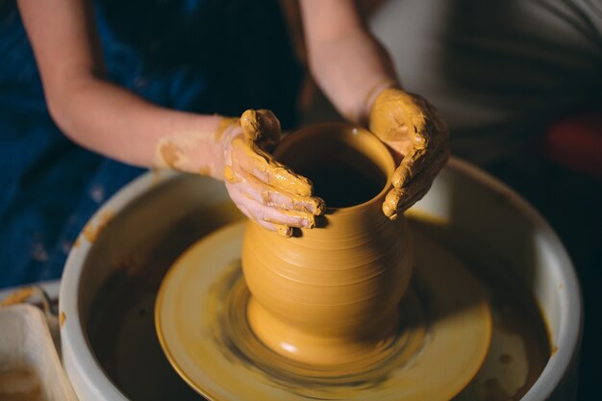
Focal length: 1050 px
Does a 200mm opening suffice to grasp the clay vase across its width?
Answer: yes
Work out how long the clay vase is. (in millimeters)
Answer: roughly 220mm
Checking: how far is the clay vase from my camera right now, in millimeters?
Answer: roughly 916mm
